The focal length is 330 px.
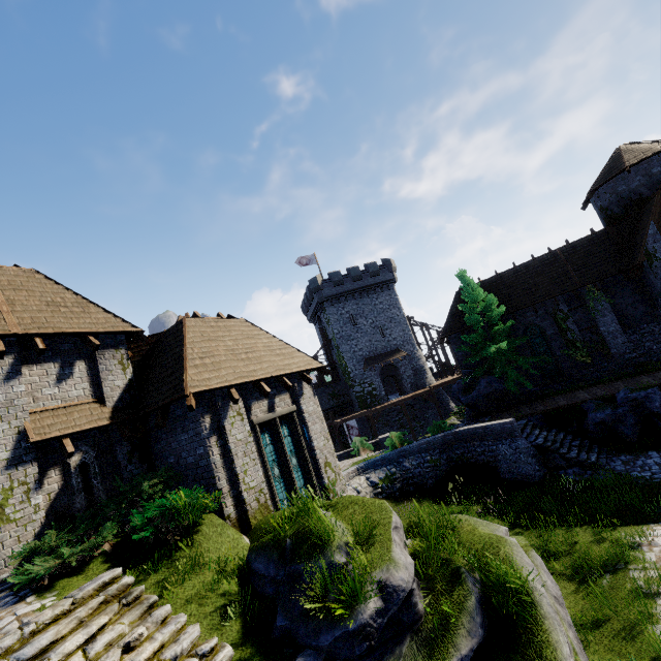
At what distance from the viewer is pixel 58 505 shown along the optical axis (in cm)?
894

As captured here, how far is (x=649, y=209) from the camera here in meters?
18.6

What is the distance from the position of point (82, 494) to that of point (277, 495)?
5556mm

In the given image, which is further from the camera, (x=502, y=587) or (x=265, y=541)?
(x=265, y=541)

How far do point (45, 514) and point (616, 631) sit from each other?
13.6m

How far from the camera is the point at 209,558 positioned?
7598 mm

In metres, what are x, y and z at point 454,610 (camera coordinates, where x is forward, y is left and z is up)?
(5.91, -2.22, -5.01)

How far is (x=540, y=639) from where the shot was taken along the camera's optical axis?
5316mm

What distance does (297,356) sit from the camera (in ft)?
48.2

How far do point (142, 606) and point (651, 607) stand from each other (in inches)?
403

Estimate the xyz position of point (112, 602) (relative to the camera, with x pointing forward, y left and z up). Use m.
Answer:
(6.34, 4.19, -5.22)

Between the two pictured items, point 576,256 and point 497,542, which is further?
point 576,256

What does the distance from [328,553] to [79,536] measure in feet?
19.5

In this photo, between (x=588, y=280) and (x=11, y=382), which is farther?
(x=588, y=280)

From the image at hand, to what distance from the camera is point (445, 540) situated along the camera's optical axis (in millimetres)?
7117

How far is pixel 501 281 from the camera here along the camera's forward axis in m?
25.2

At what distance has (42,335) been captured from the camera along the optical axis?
31.6 feet

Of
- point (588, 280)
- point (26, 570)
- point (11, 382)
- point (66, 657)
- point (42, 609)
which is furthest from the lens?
point (588, 280)

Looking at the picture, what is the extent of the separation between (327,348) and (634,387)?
3105 centimetres

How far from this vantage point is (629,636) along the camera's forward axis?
21.5ft

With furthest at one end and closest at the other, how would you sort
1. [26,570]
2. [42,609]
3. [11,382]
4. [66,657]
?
[11,382] > [26,570] > [42,609] > [66,657]

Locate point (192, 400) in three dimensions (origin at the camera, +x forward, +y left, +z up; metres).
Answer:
(9.30, 3.88, -1.96)

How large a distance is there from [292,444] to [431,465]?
27.3 feet
